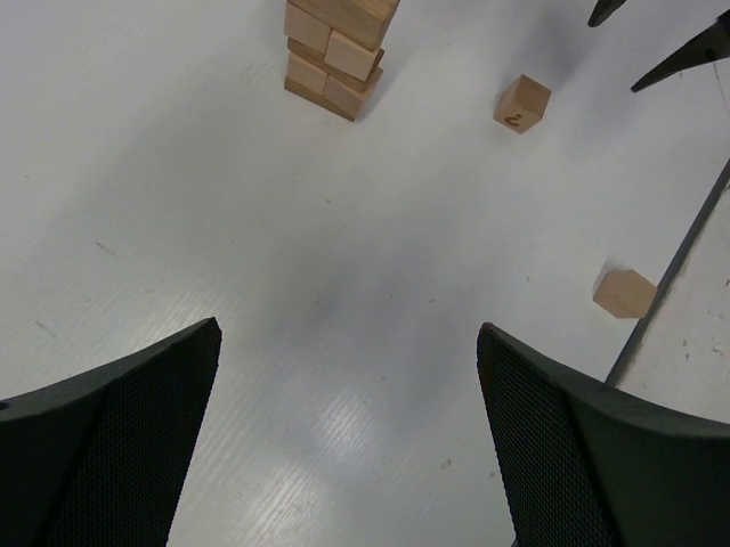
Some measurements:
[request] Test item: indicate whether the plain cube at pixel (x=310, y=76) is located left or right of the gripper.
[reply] Left
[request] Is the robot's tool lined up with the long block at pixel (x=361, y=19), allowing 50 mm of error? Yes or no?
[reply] Yes
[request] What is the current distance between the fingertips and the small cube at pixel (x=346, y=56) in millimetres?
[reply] About 201 mm
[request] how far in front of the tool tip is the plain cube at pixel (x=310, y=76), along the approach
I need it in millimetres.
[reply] About 229 mm
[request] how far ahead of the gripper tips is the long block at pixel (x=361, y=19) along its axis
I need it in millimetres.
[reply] About 184 mm
